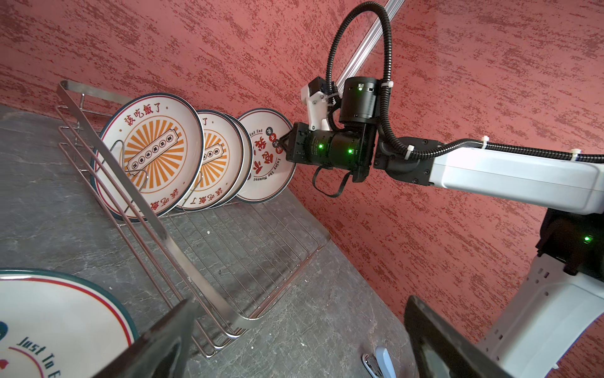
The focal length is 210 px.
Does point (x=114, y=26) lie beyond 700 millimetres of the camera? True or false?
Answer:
False
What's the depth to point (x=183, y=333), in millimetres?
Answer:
86 millimetres
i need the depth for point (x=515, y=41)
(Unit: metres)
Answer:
0.591 metres
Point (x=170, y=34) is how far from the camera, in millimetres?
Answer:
436 millimetres
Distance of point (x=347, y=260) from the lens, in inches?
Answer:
27.3 inches
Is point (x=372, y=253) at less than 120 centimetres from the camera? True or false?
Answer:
True
